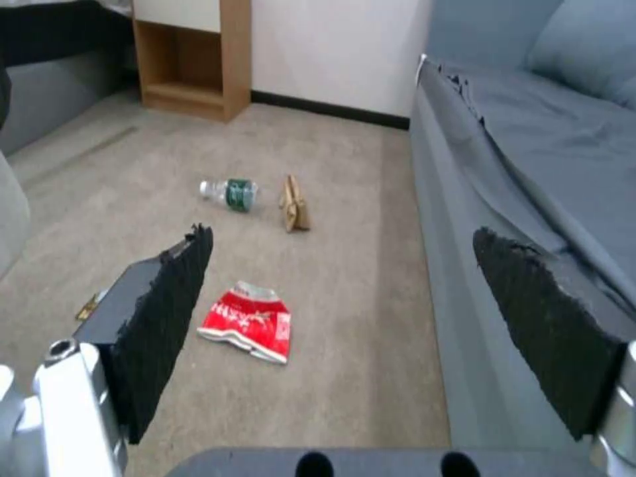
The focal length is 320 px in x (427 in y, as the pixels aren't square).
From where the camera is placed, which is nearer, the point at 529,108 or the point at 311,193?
the point at 529,108

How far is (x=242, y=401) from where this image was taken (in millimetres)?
505

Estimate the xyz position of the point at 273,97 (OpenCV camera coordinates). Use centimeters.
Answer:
(-23.6, -55.4, 166.6)

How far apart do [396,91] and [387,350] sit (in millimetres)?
1214

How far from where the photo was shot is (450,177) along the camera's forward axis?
0.593 meters

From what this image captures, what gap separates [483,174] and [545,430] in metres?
0.266

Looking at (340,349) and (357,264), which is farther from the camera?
(357,264)

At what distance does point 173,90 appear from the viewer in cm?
143.7

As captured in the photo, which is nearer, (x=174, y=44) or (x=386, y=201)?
(x=386, y=201)

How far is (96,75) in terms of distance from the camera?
138.7 centimetres

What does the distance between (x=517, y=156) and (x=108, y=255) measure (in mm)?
794

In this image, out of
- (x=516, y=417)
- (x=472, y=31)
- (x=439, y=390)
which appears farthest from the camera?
(x=472, y=31)

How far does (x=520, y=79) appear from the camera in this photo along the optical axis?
0.925m

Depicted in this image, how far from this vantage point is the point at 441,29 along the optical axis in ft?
4.300

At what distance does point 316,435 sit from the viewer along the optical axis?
0.479 meters

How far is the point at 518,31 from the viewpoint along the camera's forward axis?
48.60 inches

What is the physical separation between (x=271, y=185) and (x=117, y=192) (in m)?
0.440

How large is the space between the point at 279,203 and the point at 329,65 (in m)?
0.843

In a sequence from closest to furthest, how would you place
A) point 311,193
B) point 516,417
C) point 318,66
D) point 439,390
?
point 516,417 < point 439,390 < point 311,193 < point 318,66

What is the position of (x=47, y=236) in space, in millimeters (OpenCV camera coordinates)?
(-626, -7, 734)

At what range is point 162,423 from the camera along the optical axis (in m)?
0.464

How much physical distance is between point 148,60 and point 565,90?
1549 millimetres

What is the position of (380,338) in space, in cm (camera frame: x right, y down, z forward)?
(11.9, 14.5, 62.8)
